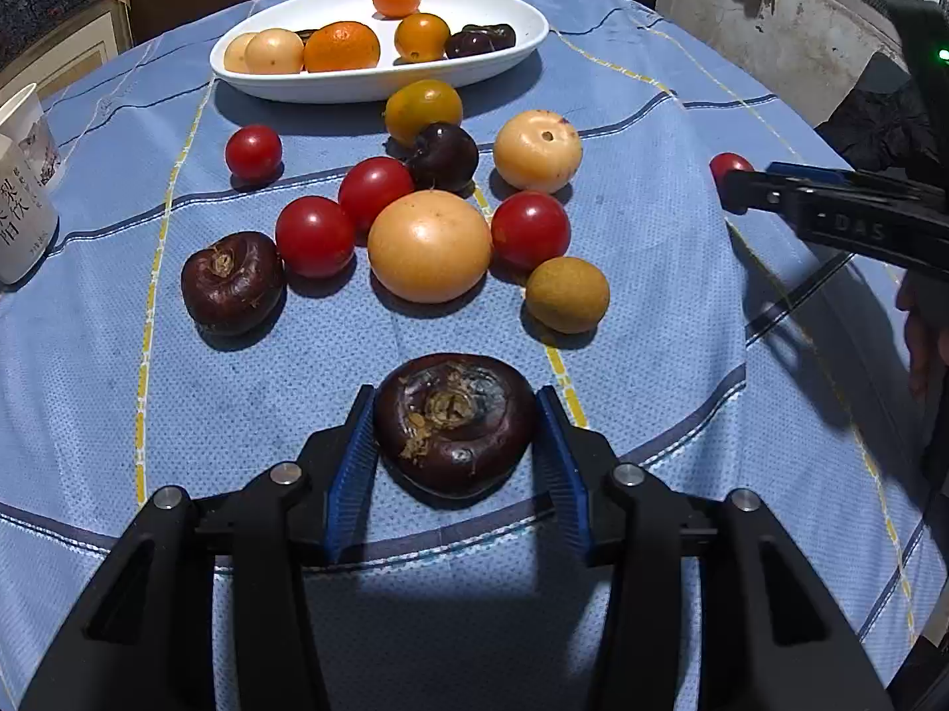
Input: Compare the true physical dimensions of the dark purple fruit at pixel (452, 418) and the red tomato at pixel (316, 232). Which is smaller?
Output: red tomato
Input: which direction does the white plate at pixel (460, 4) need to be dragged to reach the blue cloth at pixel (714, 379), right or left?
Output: right
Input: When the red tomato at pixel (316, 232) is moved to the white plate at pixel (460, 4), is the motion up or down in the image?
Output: up
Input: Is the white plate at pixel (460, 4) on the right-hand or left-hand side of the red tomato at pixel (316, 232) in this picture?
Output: right
